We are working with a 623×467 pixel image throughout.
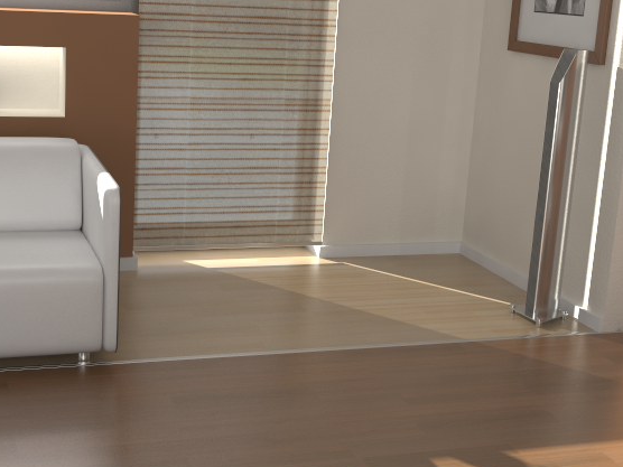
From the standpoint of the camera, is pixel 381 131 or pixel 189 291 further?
pixel 381 131

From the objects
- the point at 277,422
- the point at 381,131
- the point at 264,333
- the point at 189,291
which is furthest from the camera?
the point at 381,131

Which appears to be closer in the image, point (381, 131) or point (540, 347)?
point (540, 347)

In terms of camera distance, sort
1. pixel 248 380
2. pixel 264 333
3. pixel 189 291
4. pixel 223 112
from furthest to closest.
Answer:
pixel 223 112 > pixel 189 291 > pixel 264 333 > pixel 248 380

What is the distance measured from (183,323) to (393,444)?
48.2 inches

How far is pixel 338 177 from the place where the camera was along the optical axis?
507 cm

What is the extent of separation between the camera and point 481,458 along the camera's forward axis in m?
3.10

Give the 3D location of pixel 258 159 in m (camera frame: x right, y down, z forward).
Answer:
(-0.26, -0.36, 4.87)

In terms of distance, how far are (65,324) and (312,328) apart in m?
1.09

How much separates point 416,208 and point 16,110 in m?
2.11

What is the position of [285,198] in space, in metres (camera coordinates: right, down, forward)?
(-0.13, -0.17, 4.98)

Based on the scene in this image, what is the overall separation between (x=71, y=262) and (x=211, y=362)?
64cm

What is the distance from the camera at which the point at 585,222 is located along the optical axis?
14.4 feet

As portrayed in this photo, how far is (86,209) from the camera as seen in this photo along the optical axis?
384 cm

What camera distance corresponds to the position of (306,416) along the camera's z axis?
10.8 feet

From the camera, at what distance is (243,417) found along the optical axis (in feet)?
10.6

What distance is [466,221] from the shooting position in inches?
211

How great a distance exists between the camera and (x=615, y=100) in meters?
4.17

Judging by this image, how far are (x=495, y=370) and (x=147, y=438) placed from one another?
55.7 inches

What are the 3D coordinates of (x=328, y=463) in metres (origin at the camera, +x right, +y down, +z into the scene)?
(0.05, 0.68, 2.99)

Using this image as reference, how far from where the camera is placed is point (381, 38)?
16.3 feet

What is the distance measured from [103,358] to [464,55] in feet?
8.40

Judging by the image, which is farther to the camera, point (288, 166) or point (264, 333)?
point (288, 166)
